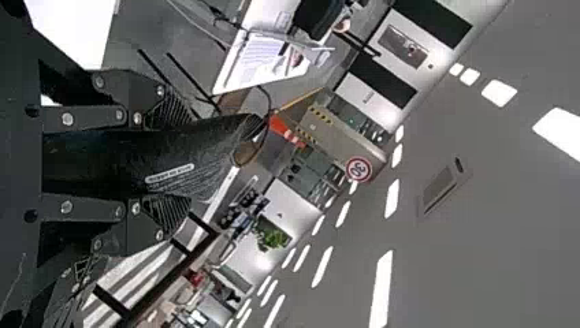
Work out how far the round red-rimmed sign is from the camera's viewpoint. I need it in feet. Answer in JSON.
=> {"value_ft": 16.3}
Would you mind estimating how wide the round red-rimmed sign is (feet)? Answer in JSON.
=> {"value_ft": 1.3}
